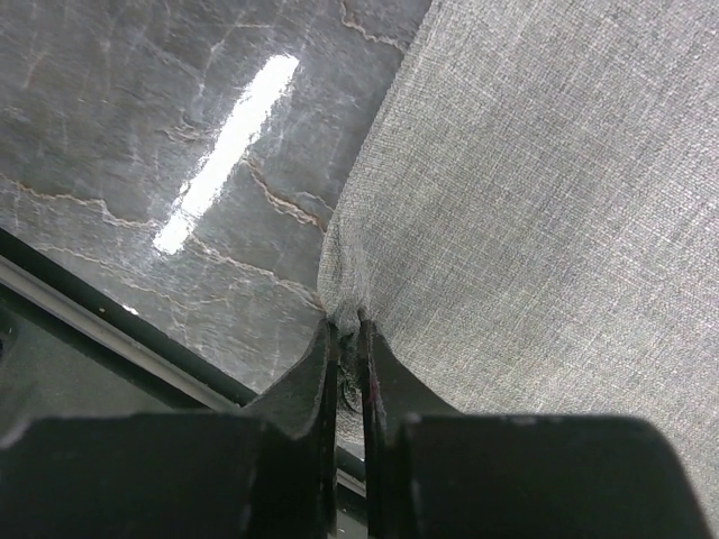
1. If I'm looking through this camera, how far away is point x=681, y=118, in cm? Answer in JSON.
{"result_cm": 12.9}
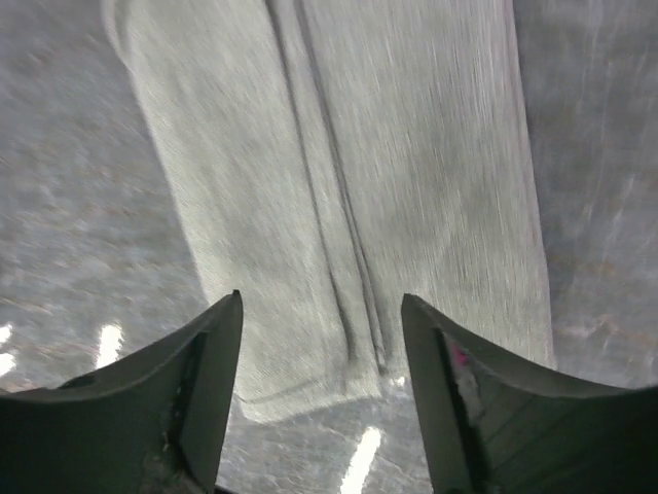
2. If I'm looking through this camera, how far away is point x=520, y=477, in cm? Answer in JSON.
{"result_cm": 6.5}
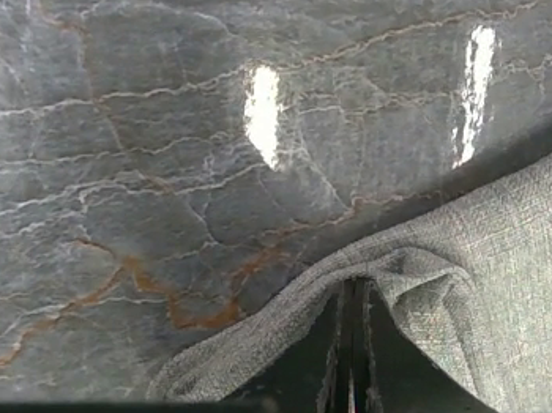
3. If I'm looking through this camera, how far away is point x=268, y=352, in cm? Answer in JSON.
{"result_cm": 14.7}
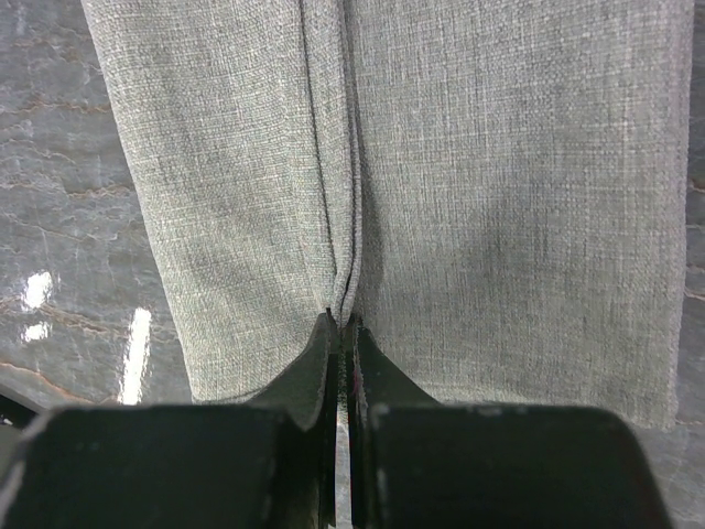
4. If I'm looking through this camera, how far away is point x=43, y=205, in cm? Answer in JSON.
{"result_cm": 18.2}
